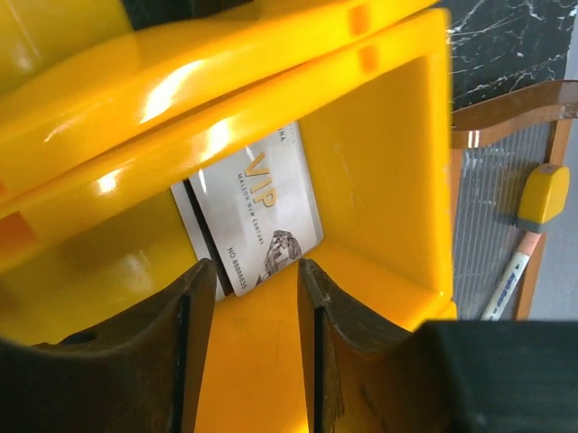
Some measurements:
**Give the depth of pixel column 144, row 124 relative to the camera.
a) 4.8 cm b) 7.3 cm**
b)

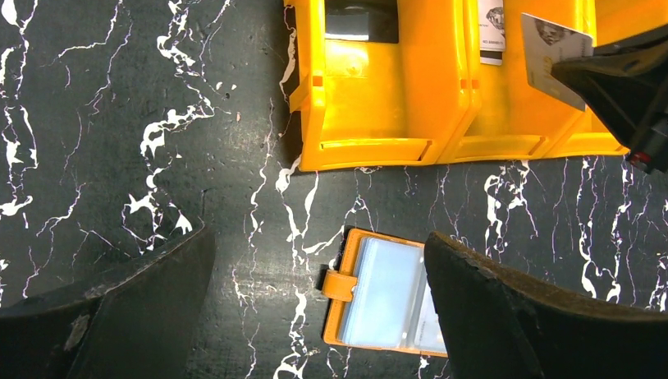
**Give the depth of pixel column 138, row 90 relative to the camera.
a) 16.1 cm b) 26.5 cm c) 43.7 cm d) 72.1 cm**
b)

